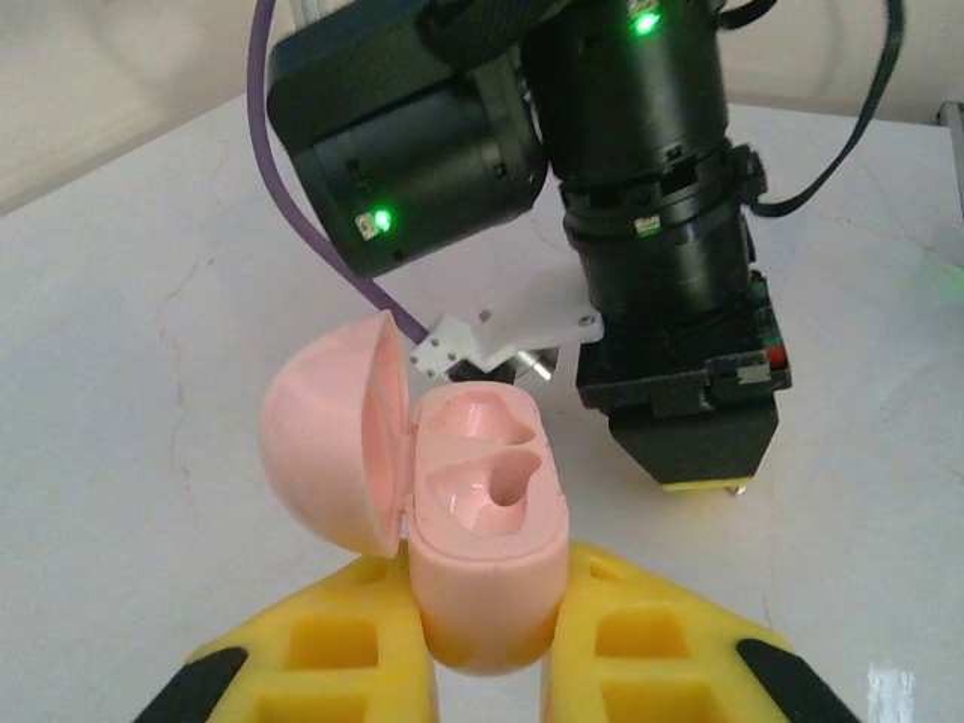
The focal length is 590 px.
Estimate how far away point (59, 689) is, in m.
0.221
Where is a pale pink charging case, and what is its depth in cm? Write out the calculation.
Pixel: (467, 470)
Edges: (306, 350), (559, 603)
Size in the image = √((559 − 306)² + (603 − 350)²) = 358 px
Actual size ≈ 4.5 cm
Distance = focal length × actual size / size in the image = 590 × 4.5 / 358 = 7.4 cm
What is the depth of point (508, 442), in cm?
9.1
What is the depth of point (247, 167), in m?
0.536
